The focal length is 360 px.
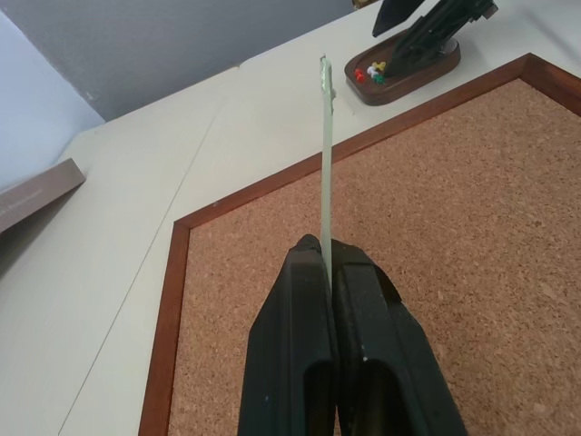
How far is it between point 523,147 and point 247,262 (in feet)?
0.567

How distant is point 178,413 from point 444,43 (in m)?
0.316

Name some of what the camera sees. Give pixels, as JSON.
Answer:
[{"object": "pale green note", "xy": [325, 153]}]

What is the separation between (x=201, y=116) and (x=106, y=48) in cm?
36.6

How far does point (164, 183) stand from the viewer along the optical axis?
39.0cm

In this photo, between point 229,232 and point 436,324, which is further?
point 229,232

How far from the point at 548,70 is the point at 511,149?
6.6cm

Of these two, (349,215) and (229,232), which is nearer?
(349,215)

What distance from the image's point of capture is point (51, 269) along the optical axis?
37.2 cm

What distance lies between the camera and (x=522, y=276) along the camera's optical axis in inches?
5.94

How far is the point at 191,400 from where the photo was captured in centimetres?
18.5

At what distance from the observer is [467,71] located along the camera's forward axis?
27.7 centimetres

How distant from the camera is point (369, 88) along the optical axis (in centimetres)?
30.7

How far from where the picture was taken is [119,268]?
0.314 metres

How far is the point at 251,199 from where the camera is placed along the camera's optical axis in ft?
0.904

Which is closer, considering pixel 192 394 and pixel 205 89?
pixel 192 394

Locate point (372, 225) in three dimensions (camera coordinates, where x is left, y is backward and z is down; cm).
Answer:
(-4.7, -20.6, 0.2)

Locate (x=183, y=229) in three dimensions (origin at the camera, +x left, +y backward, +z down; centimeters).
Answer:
(8.5, -28.8, 0.6)
